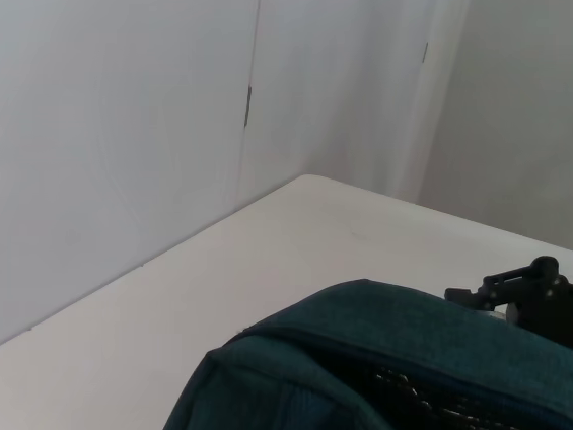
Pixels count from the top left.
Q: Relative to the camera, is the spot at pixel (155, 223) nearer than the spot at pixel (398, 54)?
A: Yes
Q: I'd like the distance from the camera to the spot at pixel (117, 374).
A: 44.1 cm
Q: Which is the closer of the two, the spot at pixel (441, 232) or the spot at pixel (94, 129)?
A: The spot at pixel (94, 129)
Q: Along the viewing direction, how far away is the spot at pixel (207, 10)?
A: 54.1 cm
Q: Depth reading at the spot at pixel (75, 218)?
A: 47.1 cm
